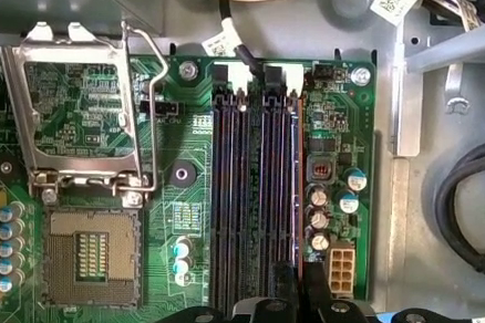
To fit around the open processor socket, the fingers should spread 1.6 in.
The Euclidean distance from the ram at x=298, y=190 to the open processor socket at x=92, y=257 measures 3.6 in.
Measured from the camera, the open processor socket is 7.3 in away.
